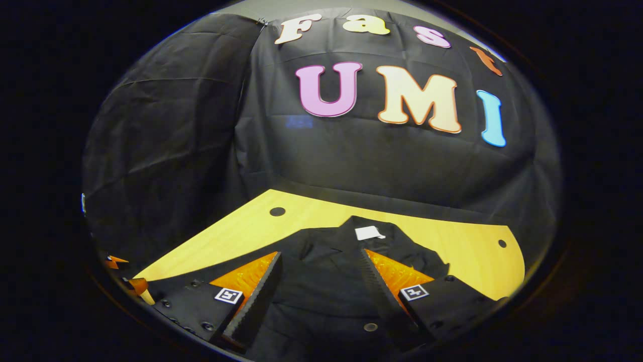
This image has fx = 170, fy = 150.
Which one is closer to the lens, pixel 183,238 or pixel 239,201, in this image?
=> The nearer to the camera, of pixel 183,238 and pixel 239,201, is pixel 183,238.
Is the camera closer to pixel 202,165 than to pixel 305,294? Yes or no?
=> no
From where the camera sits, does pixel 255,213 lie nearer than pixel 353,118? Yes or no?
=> yes
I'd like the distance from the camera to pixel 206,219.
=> The photo places pixel 206,219 at a depth of 27.7 inches.
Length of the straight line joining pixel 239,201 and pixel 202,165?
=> The actual distance between pixel 239,201 and pixel 202,165 is close to 14.3 inches.
